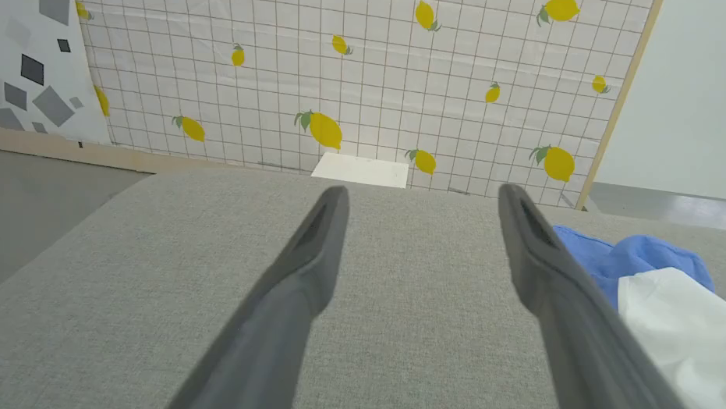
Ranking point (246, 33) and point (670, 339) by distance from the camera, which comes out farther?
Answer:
point (246, 33)
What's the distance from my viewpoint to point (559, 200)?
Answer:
38.6 inches
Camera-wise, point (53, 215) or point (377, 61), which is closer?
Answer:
point (377, 61)
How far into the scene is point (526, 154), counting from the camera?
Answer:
36.5 inches
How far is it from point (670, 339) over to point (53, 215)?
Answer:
48.0 inches
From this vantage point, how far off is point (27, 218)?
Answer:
38.6 inches
